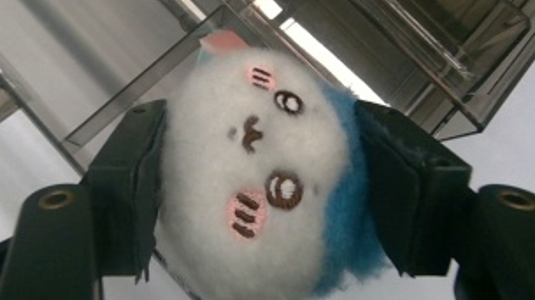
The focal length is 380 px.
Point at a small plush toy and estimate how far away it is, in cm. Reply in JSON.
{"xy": [265, 232], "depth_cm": 6.6}
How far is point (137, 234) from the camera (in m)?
0.066
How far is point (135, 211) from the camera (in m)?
0.065
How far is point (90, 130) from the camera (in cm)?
11.3
